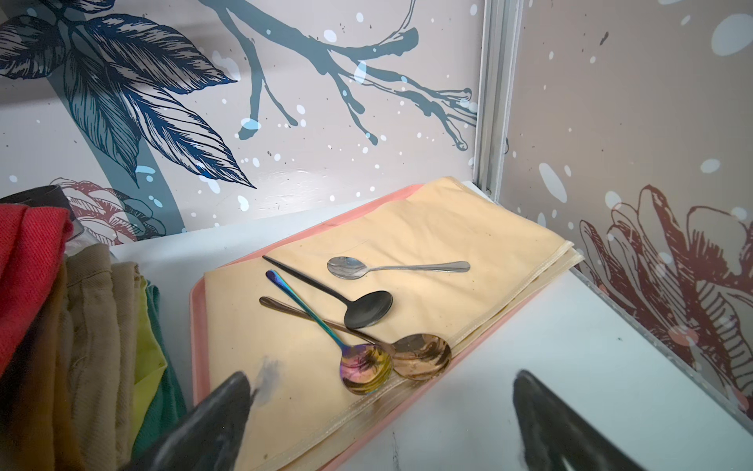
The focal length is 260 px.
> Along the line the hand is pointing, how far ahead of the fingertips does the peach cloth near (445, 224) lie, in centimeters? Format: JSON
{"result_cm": 27.3}
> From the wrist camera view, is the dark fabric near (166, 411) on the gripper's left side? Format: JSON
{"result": true}
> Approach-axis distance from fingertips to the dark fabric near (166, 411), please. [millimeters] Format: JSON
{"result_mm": 54}
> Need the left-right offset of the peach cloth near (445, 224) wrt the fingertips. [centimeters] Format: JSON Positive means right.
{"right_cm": 9.2}
